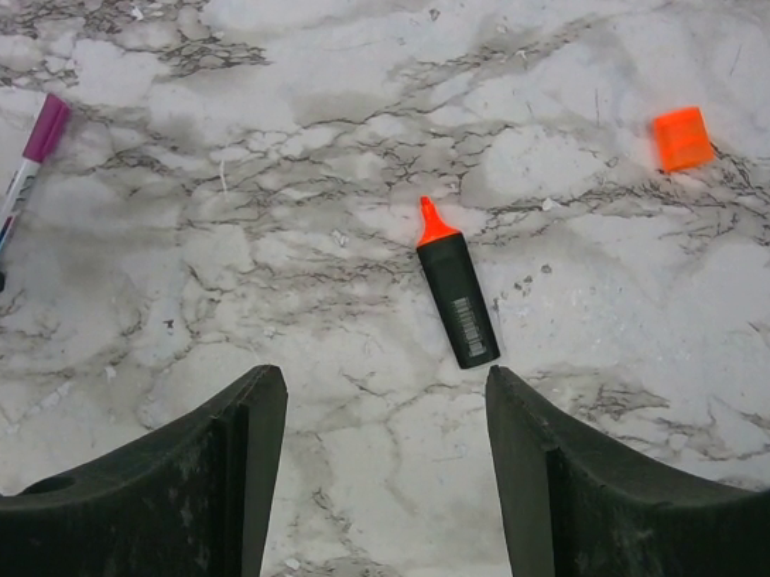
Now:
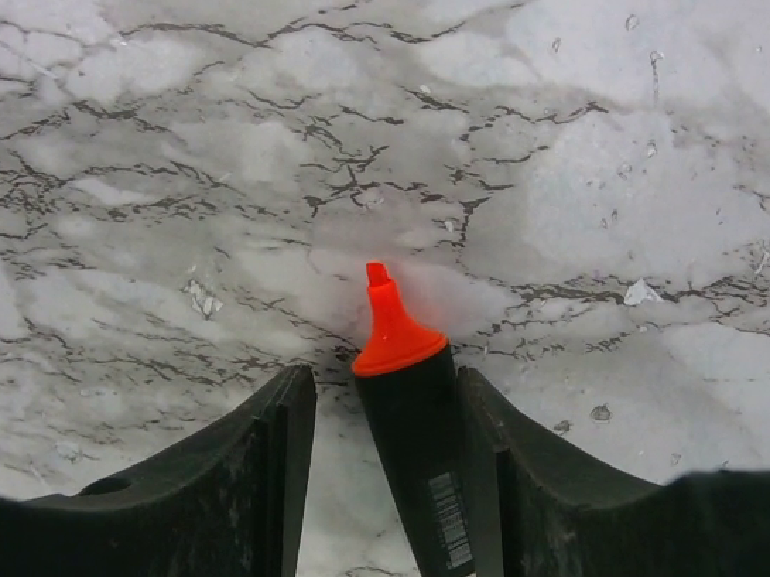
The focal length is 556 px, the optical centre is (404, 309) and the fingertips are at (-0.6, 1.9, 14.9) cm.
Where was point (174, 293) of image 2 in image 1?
[326, 236]
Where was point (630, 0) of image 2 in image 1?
[512, 84]
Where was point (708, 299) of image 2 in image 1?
[583, 202]
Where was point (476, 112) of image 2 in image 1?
[456, 136]
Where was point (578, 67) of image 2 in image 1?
[497, 112]
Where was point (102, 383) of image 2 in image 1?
[289, 290]
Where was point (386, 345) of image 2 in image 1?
[431, 231]
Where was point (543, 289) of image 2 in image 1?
[502, 208]
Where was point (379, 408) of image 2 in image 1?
[431, 257]
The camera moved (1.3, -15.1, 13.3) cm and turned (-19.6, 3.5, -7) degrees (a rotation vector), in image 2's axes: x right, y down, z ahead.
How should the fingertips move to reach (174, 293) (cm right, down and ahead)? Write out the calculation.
Match in image 1: (326, 236)
Lens distortion: small
With the camera's turn undone = (326, 236) rotated by (19.6, -3.5, 7) degrees = (303, 10)
Shift in y = 10 - 293 = -283 px
Pixels from centre = 10 - 309 = -299 px
Depth = (focal length * move down - pixels from centre * move ahead) / shift = (556 * (-15.1) - (-299) * 13.3) / (-283) = (-8395.6 - (-3976.7)) / (-283) = -4418.9 / (-283) = 15.6 cm
Right of the camera = (x - centre x) * depth / focal length = (174 - 404) * 15.6 / 556 = -6.5 cm
Down from the camera = (y - centre y) * depth / focal length = (293 - 309) * 15.6 / 556 = -0.4 cm
Offset = (right, down, depth) - fingertips = (-6.5, -0.4, 15.6) - (-0.6, 1.9, 14.9) = (-5.9, -2.3, 0.7) cm
Between the fingers? no
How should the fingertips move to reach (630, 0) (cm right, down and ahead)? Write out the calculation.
Match in image 1: (512, 84)
Lens distortion: small
With the camera's turn undone = (512, 84) rotated by (19.6, -3.5, 7) degrees = (543, -161)
Shift in y = -161 - 0 = -161 px
Pixels from centre = -161 - 309 = -470 px
Depth = (focal length * move down - pixels from centre * move ahead) / shift = (556 * (-15.1) - (-470) * 13.3) / (-161) = (-8395.6 - (-6251)) / (-161) = -2144.6 / (-161) = 13.3 cm
Right of the camera = (x - centre x) * depth / focal length = (630 - 404) * 13.3 / 556 = 5.4 cm
Down from the camera = (y - centre y) * depth / focal length = (0 - 309) * 13.3 / 556 = -7.4 cm
Offset = (right, down, depth) - fingertips = (5.4, -7.4, 13.3) - (-0.6, 1.9, 14.9) = (6.0, -9.3, -1.6) cm
Between the fingers? no
